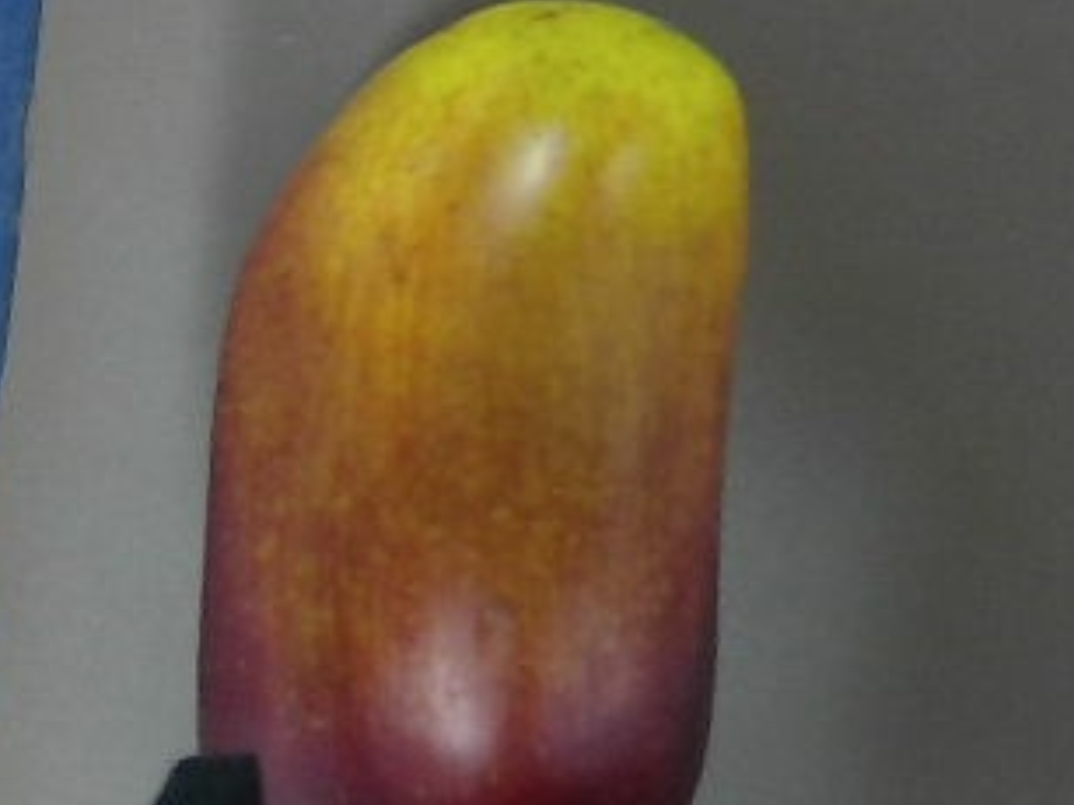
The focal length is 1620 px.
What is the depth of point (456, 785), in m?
0.173
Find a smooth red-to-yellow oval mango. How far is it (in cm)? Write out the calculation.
Location: (481, 523)
Opposite edges: (210, 475), (719, 515)
Apparent size = √((719 − 210)² + (515 − 475)²) = 511 px
True size ≈ 5.8 cm
Depth = focal length × true size / apparent size = 1620 × 5.8 / 511 = 18.4 cm
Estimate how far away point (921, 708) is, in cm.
22.2
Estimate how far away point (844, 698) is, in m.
0.222
